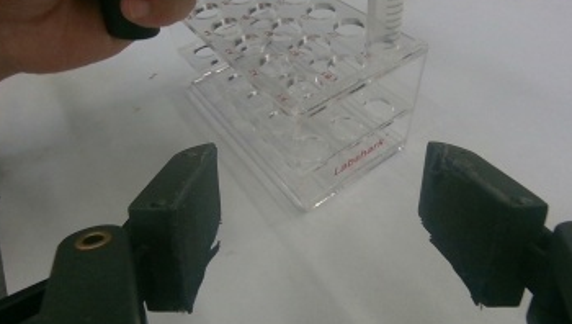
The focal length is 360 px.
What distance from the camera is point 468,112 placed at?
0.779ft

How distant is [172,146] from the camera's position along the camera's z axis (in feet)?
0.794

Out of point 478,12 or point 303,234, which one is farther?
point 478,12

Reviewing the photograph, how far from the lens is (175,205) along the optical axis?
0.233 feet

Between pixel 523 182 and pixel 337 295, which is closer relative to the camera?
pixel 337 295

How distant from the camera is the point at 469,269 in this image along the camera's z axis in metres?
0.080

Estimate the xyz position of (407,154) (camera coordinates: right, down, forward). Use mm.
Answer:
(75, -4, 218)

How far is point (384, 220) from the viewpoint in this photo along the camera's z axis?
7.49 inches

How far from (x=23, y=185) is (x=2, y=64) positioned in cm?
10.9

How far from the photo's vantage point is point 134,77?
29.9 cm

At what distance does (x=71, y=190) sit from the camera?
22.4cm

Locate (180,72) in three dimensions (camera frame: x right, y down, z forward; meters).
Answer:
(-0.087, -0.073, 0.298)

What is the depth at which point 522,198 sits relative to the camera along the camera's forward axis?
6.9cm

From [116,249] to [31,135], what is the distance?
0.831ft

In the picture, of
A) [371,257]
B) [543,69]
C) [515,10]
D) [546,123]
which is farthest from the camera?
[515,10]

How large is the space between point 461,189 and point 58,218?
0.220m

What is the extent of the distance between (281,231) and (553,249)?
0.138 metres

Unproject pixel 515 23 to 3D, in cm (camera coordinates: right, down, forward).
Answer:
(19.6, -11.8, 29.9)

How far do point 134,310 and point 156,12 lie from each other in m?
0.139

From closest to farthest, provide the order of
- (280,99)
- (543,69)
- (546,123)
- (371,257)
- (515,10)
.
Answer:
(280,99) → (371,257) → (546,123) → (543,69) → (515,10)

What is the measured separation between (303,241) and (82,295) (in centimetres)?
13.9

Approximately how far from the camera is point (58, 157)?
24.5 cm

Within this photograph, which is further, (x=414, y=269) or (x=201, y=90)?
(x=201, y=90)
